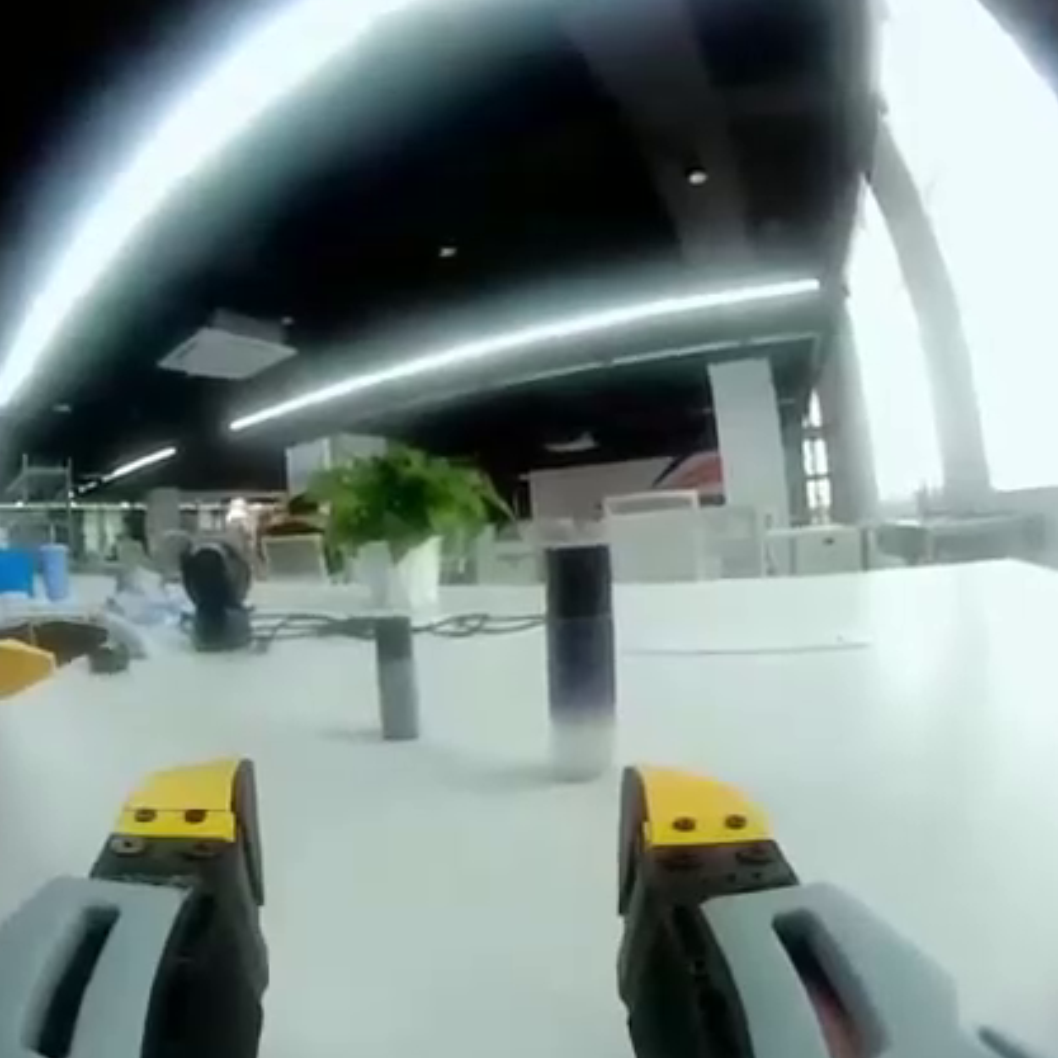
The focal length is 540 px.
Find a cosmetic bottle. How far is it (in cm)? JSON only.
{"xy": [579, 653], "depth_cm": 25.9}
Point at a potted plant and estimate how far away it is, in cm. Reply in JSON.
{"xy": [402, 516], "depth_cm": 97.9}
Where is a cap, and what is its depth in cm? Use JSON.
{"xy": [397, 678], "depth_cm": 33.4}
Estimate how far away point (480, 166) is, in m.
2.423
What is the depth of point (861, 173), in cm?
200.9
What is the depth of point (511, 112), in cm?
202.6
